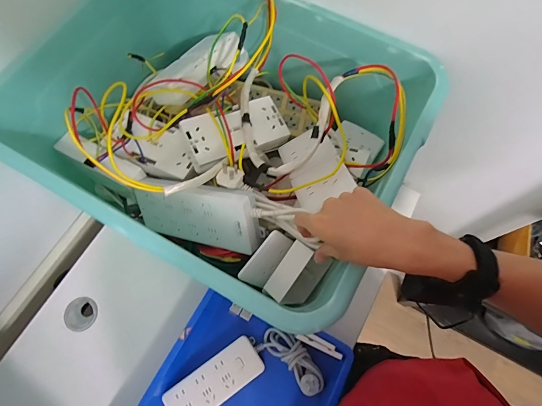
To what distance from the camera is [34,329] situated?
0.681 meters

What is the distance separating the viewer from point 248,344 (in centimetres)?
64.2

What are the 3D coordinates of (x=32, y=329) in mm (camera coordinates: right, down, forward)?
(-484, 257, 684)

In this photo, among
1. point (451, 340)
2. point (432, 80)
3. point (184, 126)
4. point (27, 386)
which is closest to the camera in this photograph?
point (432, 80)

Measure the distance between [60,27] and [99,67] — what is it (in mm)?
83

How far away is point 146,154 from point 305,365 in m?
0.484

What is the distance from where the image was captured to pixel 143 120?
0.601 metres

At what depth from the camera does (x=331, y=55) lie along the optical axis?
58.4cm

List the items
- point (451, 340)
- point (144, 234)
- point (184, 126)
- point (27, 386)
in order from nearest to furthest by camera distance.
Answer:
point (144, 234), point (184, 126), point (27, 386), point (451, 340)

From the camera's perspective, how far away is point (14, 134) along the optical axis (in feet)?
1.679

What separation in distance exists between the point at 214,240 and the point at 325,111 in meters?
0.256

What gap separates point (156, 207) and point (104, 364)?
35.4 centimetres

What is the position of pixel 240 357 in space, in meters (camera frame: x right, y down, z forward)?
(-0.057, 0.291, 0.634)

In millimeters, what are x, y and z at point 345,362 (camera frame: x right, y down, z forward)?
(130, 279, 588)

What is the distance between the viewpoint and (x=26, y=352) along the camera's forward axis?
2.172ft

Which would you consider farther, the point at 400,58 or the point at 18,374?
the point at 18,374

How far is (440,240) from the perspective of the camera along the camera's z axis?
1.063 ft

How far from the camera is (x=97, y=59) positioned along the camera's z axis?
2.019 feet

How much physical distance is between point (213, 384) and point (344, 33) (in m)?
0.650

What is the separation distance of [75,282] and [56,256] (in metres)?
0.194

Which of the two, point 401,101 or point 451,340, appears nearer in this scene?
point 401,101

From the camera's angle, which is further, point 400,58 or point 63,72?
point 63,72

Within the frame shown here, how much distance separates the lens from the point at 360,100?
0.652 metres
